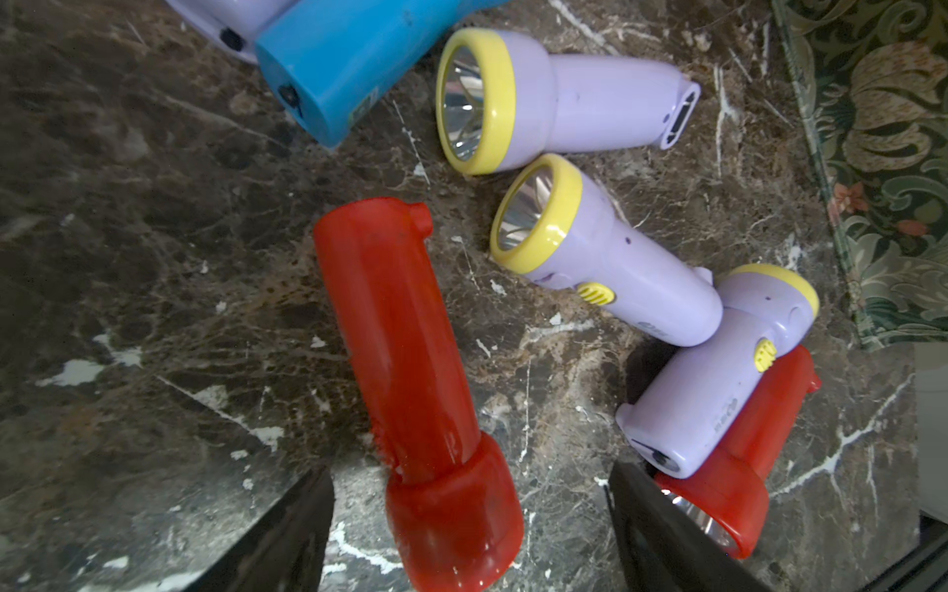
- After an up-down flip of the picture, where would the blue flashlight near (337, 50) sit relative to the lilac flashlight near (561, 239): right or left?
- Left.
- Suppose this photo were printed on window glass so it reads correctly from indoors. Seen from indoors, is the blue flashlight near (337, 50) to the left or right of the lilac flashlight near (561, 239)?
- Left.
